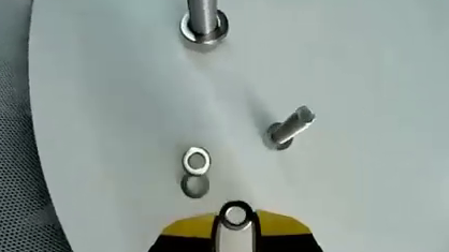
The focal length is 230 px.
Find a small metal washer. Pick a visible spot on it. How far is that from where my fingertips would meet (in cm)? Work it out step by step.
Where the fingertips would meet: pixel (245, 205), depth ≈ 12.8 cm
Small metal washer: pixel (191, 150), depth ≈ 15.1 cm
Forward = object depth - fingertip depth = 15.1 - 12.8 = 2.3 cm
Right of the fingertips ≈ -3.5 cm
Down from the fingertips ≈ -3.0 cm
Distance = √(forward² + right² + down²) = √(2.3² + (-3.5)² + (-3.0)²) = 5.2 cm
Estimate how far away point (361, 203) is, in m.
0.14
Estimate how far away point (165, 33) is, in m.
0.18
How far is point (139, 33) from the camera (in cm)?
17.8
